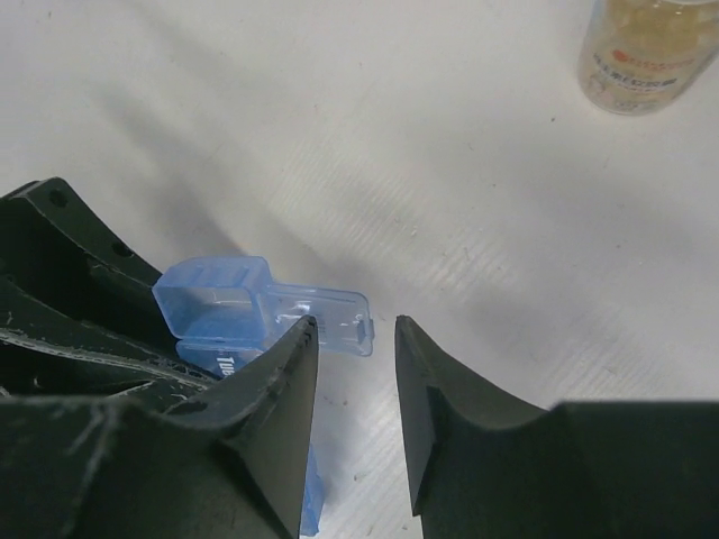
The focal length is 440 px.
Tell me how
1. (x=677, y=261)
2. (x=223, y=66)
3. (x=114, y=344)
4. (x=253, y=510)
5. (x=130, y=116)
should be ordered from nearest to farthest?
(x=253, y=510)
(x=114, y=344)
(x=677, y=261)
(x=223, y=66)
(x=130, y=116)

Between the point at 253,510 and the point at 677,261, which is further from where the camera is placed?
the point at 677,261

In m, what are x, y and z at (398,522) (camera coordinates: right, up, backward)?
(0.020, -0.138, -0.239)

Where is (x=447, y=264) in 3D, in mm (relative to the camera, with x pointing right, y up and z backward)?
(46, 4, -232)

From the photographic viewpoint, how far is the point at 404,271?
240mm

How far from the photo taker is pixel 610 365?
20.6 centimetres

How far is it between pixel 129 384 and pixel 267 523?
12.1cm

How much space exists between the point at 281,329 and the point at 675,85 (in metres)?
0.185

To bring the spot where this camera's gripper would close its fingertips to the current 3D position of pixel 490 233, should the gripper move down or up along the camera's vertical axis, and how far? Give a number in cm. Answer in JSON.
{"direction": "up", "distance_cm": 3.8}

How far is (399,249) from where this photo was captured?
0.242 metres

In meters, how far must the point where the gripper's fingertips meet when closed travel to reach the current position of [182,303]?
0.065

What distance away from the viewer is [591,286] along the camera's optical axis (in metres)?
0.209

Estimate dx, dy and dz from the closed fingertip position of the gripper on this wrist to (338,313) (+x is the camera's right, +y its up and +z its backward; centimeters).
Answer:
(-0.6, 0.4, -0.1)

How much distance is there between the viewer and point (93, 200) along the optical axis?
1.051 ft

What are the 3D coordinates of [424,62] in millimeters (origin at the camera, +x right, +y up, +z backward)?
(35, 116, -239)

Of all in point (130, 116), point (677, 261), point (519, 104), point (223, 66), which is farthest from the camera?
point (130, 116)

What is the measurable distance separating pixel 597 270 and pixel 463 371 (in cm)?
14.6

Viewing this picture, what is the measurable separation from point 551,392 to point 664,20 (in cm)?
15.9

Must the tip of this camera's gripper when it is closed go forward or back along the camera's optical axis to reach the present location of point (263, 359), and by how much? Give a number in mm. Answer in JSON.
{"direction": "back", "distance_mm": 48}

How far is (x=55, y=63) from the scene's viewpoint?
338 mm

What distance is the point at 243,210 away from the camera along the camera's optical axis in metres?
0.276

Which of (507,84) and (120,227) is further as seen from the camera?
(120,227)

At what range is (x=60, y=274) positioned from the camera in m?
0.190

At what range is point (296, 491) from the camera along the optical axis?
0.098m

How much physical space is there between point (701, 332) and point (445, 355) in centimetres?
15.9

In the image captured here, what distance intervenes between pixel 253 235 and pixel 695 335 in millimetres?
237

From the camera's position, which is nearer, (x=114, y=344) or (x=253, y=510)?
(x=253, y=510)
